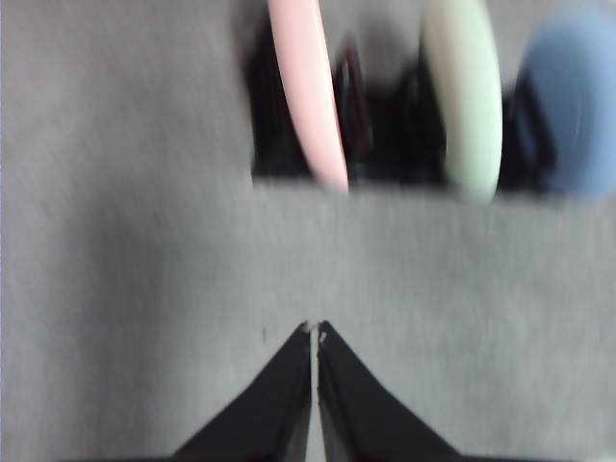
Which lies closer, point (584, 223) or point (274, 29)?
point (274, 29)

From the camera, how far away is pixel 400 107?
0.449m

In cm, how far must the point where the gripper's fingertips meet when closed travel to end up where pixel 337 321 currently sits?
24.8

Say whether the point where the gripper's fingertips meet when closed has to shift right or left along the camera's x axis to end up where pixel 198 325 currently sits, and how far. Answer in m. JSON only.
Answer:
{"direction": "left", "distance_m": 0.087}

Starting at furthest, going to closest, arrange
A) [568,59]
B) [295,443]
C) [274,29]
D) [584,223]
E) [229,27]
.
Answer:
[584,223]
[229,27]
[568,59]
[274,29]
[295,443]

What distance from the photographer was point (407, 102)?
440mm

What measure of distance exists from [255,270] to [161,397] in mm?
113

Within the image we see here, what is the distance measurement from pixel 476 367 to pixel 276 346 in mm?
194

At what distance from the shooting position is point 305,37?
0.264m

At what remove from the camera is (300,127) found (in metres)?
0.289

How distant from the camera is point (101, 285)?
306 mm

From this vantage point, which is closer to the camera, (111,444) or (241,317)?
(111,444)

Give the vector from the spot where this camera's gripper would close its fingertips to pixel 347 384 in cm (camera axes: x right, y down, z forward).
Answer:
(0.5, 0.1, -3.6)

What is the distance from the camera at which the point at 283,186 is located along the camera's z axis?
1.287ft

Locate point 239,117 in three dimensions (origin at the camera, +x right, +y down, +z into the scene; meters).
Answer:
(-0.069, -0.104, 0.398)

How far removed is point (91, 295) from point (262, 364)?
130mm

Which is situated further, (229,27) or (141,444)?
(229,27)

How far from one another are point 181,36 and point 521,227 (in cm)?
40.6

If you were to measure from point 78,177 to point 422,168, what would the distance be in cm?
29.1

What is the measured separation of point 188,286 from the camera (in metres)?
0.329

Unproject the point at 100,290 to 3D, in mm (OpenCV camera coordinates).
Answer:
(-149, 41, 305)

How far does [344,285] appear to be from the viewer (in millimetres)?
381

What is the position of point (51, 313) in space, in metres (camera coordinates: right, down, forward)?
(-0.173, 0.054, 0.288)

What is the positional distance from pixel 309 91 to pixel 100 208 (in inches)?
6.95

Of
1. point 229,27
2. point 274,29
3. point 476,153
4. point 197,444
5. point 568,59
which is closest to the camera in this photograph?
point 197,444

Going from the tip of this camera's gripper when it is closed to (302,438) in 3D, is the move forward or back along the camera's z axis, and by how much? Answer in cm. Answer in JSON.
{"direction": "back", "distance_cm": 1.8}

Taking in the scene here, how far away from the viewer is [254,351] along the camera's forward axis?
33.1cm
